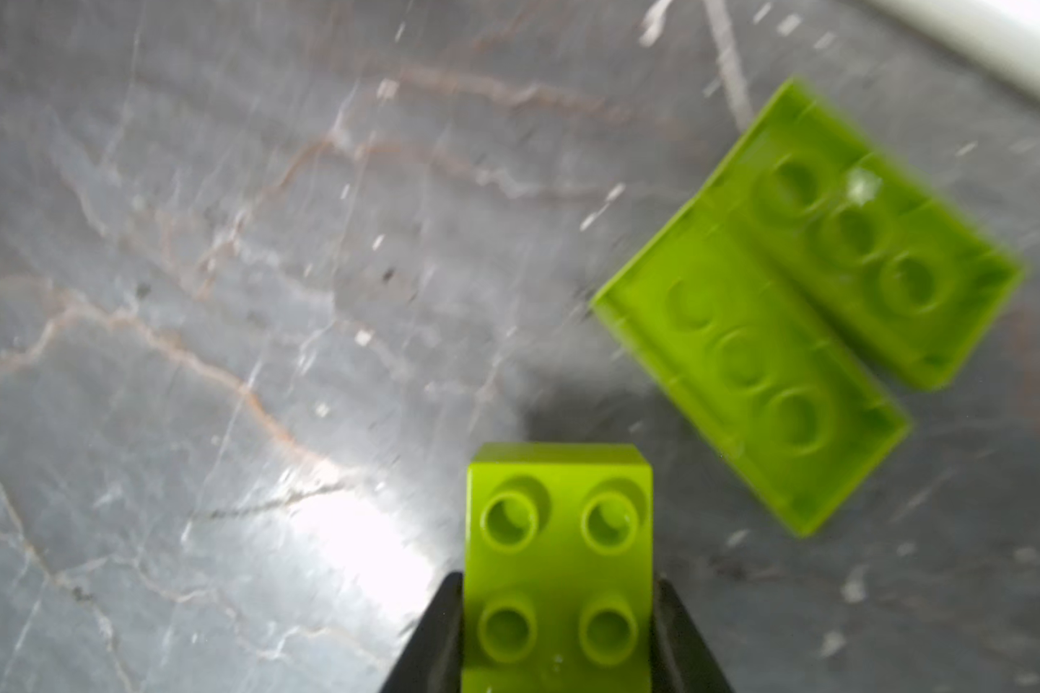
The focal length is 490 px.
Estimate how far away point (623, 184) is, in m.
0.120
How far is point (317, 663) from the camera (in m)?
0.112
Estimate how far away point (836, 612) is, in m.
0.111
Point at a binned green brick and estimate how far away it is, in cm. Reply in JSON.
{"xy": [558, 515], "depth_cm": 7.7}
